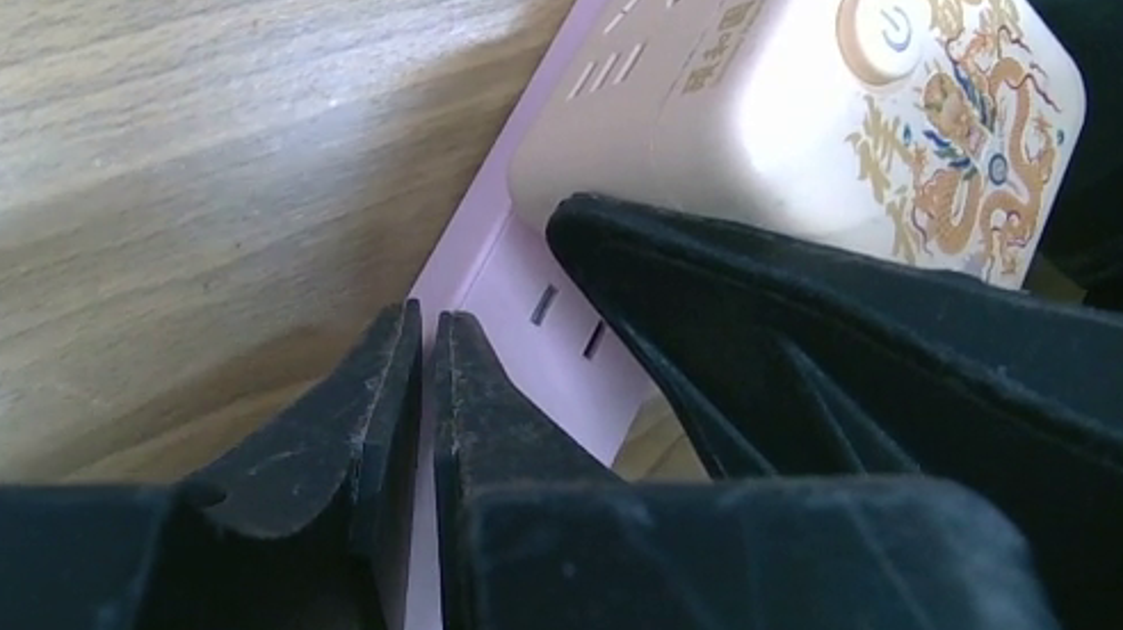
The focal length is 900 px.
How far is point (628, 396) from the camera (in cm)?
16.5
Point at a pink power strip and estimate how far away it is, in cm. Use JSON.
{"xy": [491, 268], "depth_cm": 15.5}
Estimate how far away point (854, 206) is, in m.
0.110
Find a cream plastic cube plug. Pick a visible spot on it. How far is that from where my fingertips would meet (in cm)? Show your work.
Where the fingertips would meet: pixel (429, 327), depth ≈ 14.9 cm
Cream plastic cube plug: pixel (827, 69), depth ≈ 11.1 cm
Forward = object depth - fingertip depth = 11.1 - 14.9 = -3.8 cm
Right of the fingertips ≈ 5.1 cm
Down from the fingertips ≈ -3.6 cm
Straight-line distance = sqrt(forward^2 + right^2 + down^2) = sqrt((-3.8)^2 + 5.1^2 + (-3.6)^2) = 7.3 cm
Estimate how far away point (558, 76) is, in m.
0.179
